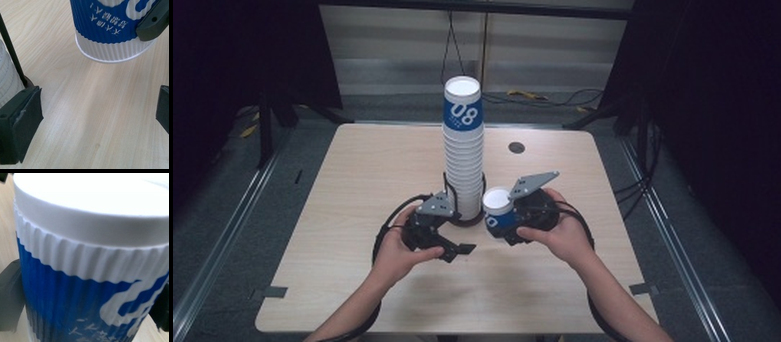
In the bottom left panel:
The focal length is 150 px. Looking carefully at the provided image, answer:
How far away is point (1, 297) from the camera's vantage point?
61mm

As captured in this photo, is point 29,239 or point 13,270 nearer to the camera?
point 29,239

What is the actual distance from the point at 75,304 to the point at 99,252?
0.022 metres

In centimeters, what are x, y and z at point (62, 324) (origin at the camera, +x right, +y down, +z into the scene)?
(-0.9, 2.7, 6.0)

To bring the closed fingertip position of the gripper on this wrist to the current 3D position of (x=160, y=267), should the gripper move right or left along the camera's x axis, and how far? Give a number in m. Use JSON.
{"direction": "right", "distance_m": 0.028}

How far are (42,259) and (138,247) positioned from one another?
0.029 meters

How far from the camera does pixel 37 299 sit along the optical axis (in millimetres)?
59

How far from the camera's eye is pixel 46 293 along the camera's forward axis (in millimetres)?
55

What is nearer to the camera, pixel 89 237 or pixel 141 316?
pixel 89 237

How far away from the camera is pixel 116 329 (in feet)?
0.205

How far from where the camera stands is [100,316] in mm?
56

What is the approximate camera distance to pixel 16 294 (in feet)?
0.228

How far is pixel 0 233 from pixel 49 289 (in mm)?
244

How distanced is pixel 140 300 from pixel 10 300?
0.174 ft

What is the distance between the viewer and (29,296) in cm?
6.3

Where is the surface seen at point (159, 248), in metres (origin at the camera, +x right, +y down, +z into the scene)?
(0.021, -0.003, 0.046)

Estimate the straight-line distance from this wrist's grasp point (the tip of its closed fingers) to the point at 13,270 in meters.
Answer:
0.050

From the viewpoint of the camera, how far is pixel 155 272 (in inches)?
2.02

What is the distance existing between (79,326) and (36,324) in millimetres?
23

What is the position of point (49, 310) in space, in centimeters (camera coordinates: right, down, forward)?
(-1.4, 2.0, 5.8)

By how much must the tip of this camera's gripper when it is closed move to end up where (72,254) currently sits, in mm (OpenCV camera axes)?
(1, -7, -69)

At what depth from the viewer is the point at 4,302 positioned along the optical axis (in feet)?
0.203

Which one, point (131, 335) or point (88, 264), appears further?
point (131, 335)
